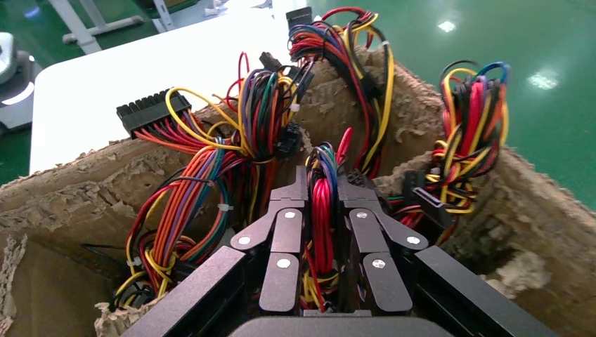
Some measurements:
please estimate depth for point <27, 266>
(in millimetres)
184 millimetres.
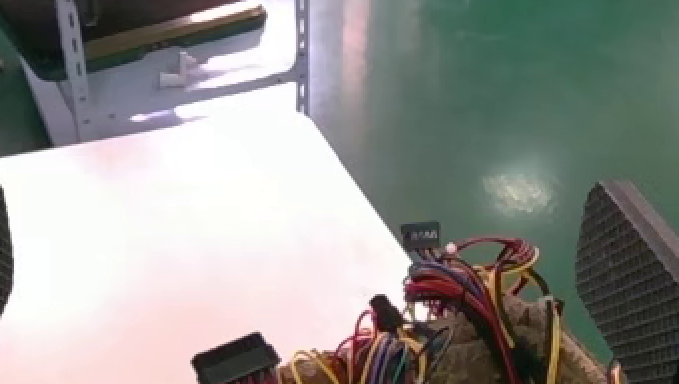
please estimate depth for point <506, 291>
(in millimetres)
492 millimetres.
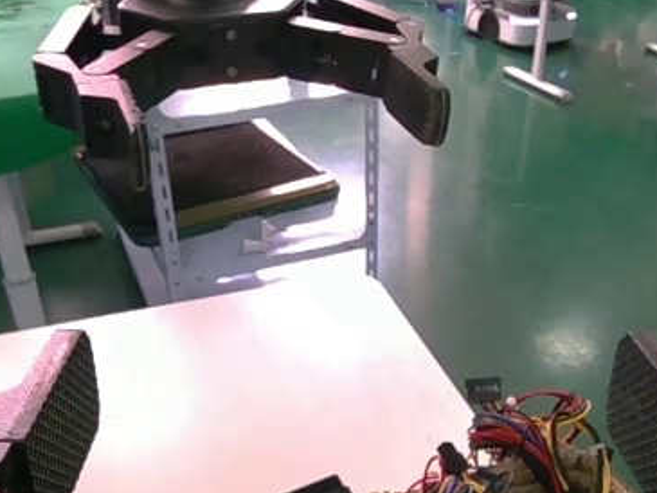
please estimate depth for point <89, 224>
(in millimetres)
2489 millimetres.
